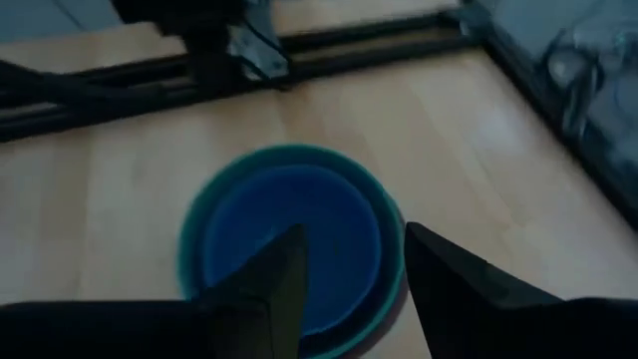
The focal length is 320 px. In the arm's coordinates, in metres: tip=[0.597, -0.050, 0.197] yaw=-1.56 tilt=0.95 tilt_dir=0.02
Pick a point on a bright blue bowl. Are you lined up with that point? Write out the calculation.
Bright blue bowl: pixel (335, 231)
Where the gripper would land, going straight down: (341, 309)
Error right in the image ≈ -0.002 m
Error up in the image ≈ 0.056 m
Image right, in the arm's axes = (cos(yaw), sin(yaw)) = (cos(-1.56), sin(-1.56)) = (0.011, -1.000)
Image up, in the arm's axes = (-sin(yaw), cos(yaw)) = (1.000, 0.011)
Move = error right · image right + error up · image up = -0.002 · (0.011, -1.000) + 0.056 · (1.000, 0.011) = (0.056, 0.003) m
Target = tip + move = (0.597, -0.050) + (0.056, 0.003) = (0.653, -0.047) m
Length of the move = √(0.056² + 0.003²) = 0.056 m
Lined up (within 0.02 m)? 0.056 ≥ 0.02, so no
